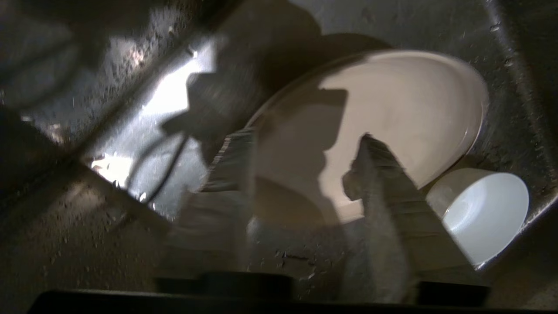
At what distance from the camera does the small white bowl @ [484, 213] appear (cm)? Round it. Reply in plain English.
As far as I can tell, the small white bowl @ [484, 213] is 34 centimeters from the camera.

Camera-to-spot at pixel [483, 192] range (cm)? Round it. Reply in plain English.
The depth of the spot at pixel [483, 192] is 34 centimeters.

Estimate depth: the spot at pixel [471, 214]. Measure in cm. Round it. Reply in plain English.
The z-distance from the camera to the spot at pixel [471, 214] is 35 centimeters.

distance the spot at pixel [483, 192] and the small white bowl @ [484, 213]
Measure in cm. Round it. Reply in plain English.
distance from the spot at pixel [483, 192] to the small white bowl @ [484, 213] is roughly 3 centimeters

